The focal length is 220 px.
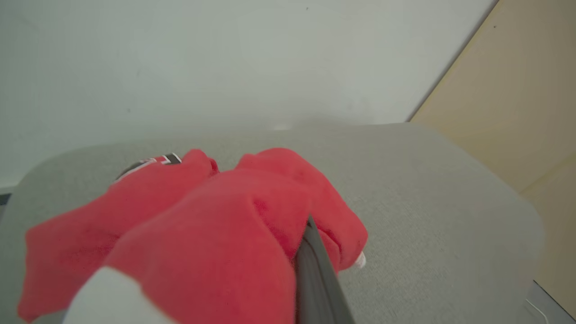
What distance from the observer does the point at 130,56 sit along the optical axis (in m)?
0.422

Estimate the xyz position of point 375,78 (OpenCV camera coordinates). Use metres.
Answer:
(0.291, -0.329, 0.708)

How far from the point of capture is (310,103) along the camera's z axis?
0.692 meters

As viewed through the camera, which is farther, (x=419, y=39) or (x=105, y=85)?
(x=419, y=39)

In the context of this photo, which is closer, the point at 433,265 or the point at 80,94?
the point at 433,265

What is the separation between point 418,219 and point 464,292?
102 mm

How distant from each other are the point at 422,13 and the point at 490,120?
40.5 centimetres

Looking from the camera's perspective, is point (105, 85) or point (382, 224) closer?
point (382, 224)

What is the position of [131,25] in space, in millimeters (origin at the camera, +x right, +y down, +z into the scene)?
(-279, -280, 385)

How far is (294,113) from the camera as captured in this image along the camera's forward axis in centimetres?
69.8

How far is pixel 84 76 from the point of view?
41.5 centimetres

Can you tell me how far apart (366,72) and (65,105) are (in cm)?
76.7

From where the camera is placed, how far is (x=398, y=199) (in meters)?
0.339

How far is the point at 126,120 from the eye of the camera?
1.695 feet

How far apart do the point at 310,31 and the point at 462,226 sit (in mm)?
511

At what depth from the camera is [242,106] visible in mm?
611

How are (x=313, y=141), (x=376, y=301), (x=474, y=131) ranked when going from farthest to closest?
1. (x=474, y=131)
2. (x=313, y=141)
3. (x=376, y=301)

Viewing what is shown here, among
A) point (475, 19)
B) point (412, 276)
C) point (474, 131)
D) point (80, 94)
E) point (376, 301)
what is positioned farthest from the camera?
point (474, 131)

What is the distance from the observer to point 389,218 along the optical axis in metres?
0.305

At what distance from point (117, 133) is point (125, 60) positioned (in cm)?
19.1

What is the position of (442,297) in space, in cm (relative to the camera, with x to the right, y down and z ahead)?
(18.0, 13.4, 24.6)

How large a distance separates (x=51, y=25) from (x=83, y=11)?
5.9 cm

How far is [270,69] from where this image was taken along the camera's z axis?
1.825 ft
